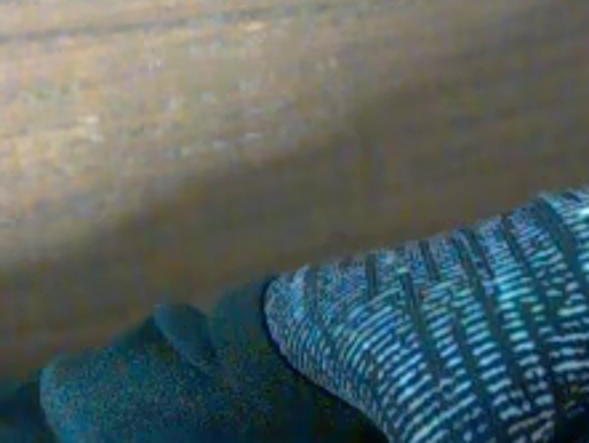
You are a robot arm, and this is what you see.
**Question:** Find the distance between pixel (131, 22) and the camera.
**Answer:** Close to 19.1 centimeters.

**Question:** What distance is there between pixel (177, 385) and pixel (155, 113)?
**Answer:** That's roughly 5.5 centimeters.

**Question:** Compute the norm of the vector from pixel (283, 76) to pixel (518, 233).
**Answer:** About 9.8 centimeters apart.

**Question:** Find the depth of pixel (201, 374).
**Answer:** I'd estimate 17.4 centimeters.

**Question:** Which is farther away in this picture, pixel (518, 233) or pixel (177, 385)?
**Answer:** That's pixel (177, 385).

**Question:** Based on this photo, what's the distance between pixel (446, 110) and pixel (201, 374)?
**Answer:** My estimate is 6.9 centimeters.

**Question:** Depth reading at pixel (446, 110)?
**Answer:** 16.8 centimeters from the camera.

